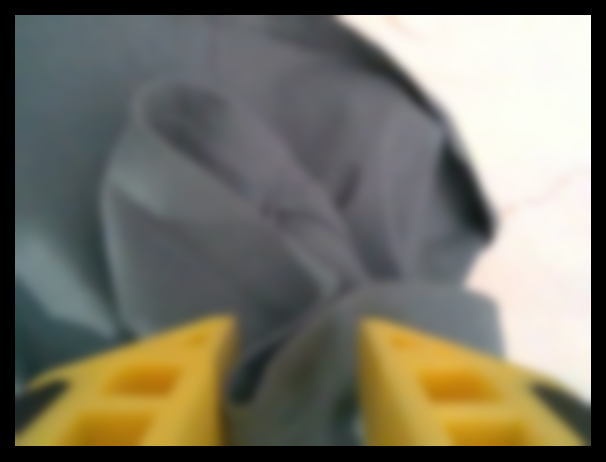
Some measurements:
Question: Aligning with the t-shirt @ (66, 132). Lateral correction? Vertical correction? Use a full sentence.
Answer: Relative to where the gripper currently aims, the t-shirt @ (66, 132) lies 7.9 cm to the left and 2.4 cm up.

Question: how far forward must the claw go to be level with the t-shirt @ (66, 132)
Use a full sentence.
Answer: To be level with the t-shirt @ (66, 132), the gripper must still advance 6.7 cm.

